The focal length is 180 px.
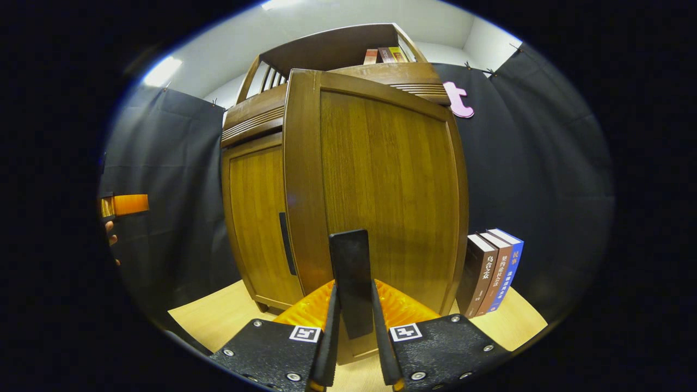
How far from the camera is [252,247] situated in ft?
1.24

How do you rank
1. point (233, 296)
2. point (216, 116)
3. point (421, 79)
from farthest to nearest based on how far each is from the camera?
point (216, 116), point (233, 296), point (421, 79)

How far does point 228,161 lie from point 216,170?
0.74 metres

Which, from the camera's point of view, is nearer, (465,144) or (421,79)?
(421,79)

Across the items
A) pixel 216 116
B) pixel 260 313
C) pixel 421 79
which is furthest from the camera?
pixel 216 116

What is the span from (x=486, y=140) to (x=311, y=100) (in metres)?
0.93

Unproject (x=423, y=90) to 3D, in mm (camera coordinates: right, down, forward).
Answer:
(144, -245, 255)

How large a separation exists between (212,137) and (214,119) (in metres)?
0.17

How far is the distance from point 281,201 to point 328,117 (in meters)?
0.24

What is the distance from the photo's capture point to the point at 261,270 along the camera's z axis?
38.2 centimetres

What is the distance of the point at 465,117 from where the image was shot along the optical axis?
674 mm

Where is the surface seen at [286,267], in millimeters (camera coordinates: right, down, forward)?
(-150, 180, 362)

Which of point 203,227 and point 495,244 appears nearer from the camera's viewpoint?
point 495,244

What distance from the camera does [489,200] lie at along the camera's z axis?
0.67 meters

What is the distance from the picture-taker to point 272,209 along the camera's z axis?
1.158 ft

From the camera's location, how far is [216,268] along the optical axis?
0.72 m

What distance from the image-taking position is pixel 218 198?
852mm

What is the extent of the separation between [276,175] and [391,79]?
1.110ft

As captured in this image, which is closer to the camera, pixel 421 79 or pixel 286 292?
pixel 421 79

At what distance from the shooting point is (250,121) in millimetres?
336

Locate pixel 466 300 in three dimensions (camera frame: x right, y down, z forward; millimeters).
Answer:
(351, 345, 351)

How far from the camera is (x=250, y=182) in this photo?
0.36 meters

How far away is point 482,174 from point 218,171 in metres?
1.53
